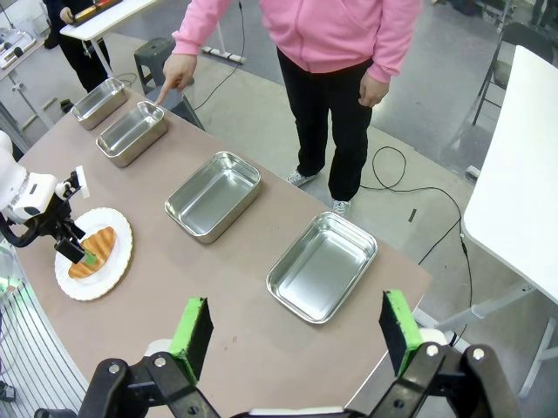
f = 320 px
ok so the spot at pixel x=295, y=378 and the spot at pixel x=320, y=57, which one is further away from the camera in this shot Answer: the spot at pixel x=320, y=57
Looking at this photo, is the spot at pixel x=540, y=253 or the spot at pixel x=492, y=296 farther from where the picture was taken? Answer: the spot at pixel x=492, y=296
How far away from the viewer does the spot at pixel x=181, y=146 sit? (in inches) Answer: 29.8 in
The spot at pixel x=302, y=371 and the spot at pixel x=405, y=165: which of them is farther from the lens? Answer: the spot at pixel x=405, y=165
